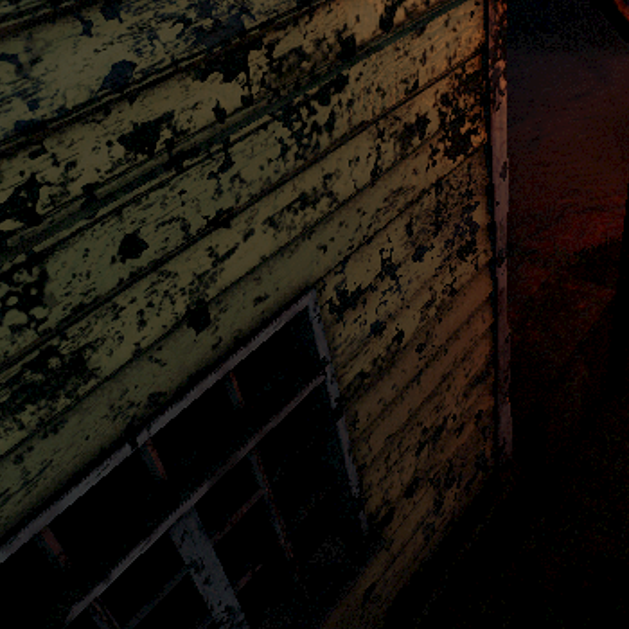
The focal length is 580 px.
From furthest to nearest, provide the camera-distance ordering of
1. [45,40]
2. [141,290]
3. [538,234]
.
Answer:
[538,234] > [141,290] > [45,40]

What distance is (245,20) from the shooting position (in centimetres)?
138

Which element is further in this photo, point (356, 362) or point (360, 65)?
point (356, 362)

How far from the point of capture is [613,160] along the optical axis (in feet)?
28.0

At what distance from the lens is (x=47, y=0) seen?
101 cm

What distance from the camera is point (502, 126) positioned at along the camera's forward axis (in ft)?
8.50

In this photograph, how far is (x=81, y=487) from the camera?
1519 millimetres

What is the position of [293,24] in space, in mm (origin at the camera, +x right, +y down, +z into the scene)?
(-57, -825, 1524)

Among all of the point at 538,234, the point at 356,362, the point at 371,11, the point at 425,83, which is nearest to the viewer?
the point at 371,11

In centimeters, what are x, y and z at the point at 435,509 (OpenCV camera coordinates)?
(65, 104, 354)

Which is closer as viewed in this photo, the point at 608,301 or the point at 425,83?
the point at 425,83

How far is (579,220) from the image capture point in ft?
25.0

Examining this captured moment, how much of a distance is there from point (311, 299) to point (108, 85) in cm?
100

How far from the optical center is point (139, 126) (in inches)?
50.8

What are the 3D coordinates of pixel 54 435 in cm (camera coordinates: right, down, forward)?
(-65, 30, 144)

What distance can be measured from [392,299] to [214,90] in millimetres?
1256

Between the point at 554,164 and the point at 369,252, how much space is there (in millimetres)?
7619

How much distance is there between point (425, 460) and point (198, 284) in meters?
1.96

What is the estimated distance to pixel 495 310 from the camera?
3191 mm

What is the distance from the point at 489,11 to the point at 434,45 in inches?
14.5

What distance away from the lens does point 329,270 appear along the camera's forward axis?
2053 mm

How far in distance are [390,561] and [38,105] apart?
2.90m

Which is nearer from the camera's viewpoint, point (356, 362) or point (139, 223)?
point (139, 223)
